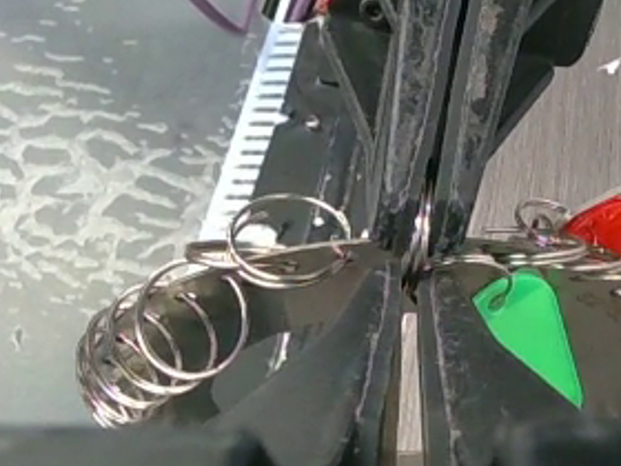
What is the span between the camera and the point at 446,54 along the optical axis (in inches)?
5.43

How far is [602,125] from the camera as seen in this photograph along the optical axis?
19.13 inches

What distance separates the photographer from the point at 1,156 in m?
0.611

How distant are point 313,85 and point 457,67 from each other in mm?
426

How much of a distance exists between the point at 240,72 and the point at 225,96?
21 millimetres

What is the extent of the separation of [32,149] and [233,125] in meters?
0.142

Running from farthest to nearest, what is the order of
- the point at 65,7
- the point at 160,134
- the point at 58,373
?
the point at 65,7 > the point at 160,134 > the point at 58,373

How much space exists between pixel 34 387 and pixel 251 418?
454 mm

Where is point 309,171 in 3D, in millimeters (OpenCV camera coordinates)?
(1, -37, 527)

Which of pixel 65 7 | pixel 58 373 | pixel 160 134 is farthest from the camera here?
pixel 65 7

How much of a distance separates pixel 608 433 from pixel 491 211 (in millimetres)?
455

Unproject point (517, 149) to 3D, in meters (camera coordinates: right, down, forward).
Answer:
(0.121, -0.048, 0.495)

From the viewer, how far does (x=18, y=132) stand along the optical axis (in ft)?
2.025

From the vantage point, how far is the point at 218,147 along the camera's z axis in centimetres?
55.8

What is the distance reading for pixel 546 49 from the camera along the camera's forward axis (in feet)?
0.626

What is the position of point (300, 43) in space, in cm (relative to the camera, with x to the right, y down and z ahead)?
(-0.6, -12.7, 58.1)

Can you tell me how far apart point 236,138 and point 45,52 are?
187 millimetres

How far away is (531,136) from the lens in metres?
0.496

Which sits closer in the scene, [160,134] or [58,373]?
[58,373]

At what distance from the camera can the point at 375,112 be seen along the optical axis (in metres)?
0.167

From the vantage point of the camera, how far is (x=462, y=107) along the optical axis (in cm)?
13.6

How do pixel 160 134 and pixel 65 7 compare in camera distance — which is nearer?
pixel 160 134
